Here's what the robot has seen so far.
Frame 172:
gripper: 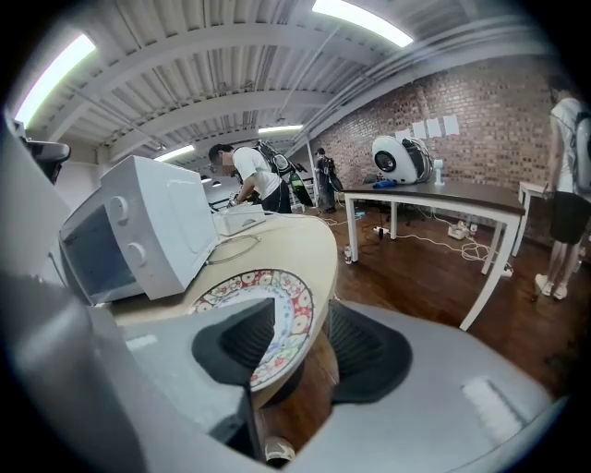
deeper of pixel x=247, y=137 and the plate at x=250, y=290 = Pixel x=247, y=137.
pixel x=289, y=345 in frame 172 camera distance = 103 millimeters.
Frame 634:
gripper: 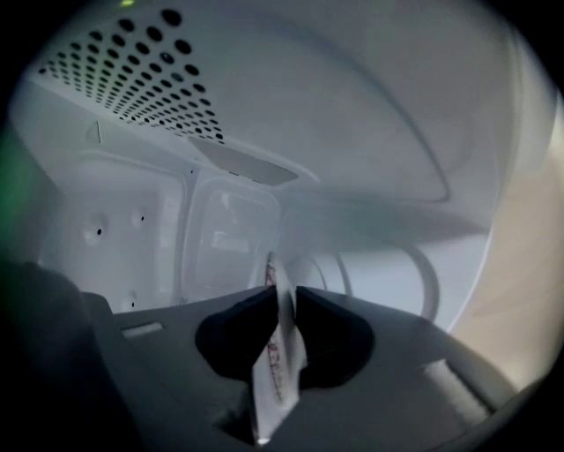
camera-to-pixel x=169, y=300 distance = 188 millimeters.
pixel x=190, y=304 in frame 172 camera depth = 177 millimeters.
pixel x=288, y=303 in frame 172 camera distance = 152 millimeters.
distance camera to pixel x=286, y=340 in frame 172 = 109 millimeters.
